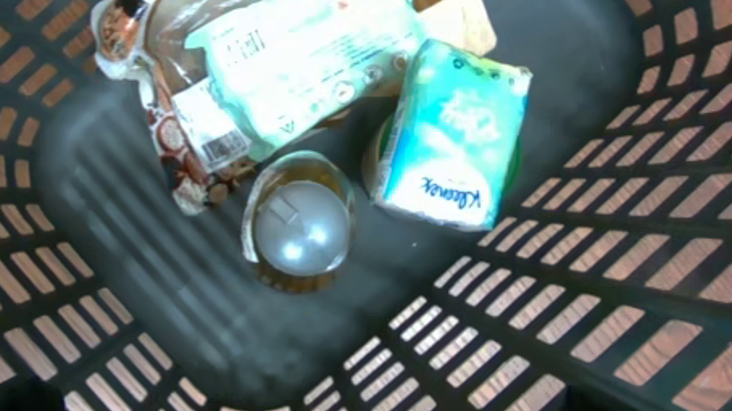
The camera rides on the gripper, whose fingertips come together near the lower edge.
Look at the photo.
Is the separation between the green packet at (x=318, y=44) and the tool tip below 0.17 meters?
Nope

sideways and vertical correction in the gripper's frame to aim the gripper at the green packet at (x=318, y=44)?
Right 0.009 meters / up 0.033 meters

